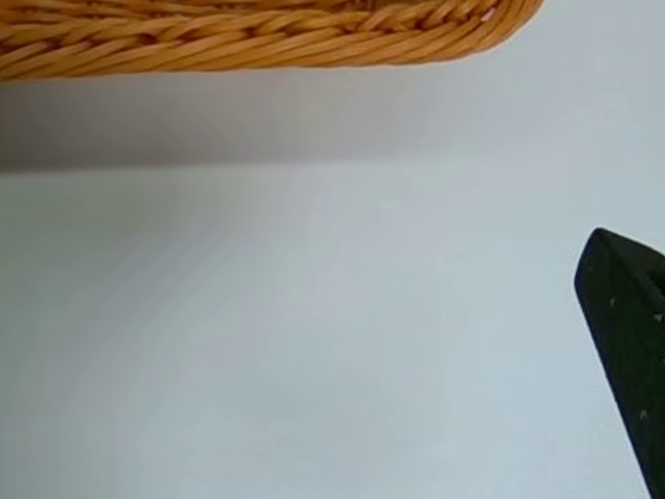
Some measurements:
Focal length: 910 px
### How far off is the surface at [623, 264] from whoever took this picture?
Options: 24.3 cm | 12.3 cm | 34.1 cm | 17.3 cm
12.3 cm

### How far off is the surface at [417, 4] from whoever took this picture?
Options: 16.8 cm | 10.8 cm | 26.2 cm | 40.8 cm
26.2 cm

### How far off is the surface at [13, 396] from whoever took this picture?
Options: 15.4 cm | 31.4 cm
31.4 cm

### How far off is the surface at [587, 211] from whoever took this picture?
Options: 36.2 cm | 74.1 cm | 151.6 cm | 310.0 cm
36.2 cm

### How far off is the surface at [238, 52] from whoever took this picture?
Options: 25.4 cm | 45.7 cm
25.4 cm

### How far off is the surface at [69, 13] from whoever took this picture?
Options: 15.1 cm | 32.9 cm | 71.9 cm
32.9 cm

